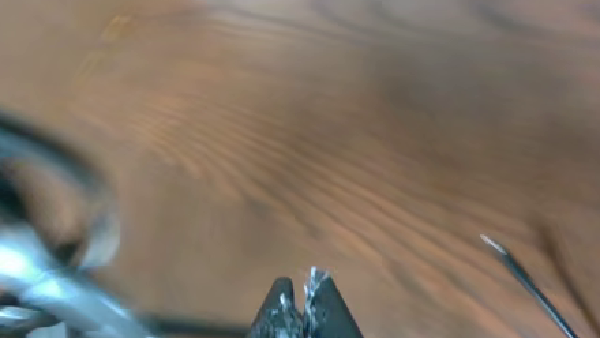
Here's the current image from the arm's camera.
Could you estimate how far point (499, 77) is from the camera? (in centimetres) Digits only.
33.8
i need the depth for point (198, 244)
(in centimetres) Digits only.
44.0
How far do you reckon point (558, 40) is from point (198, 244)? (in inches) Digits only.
14.0
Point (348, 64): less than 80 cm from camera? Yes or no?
Yes
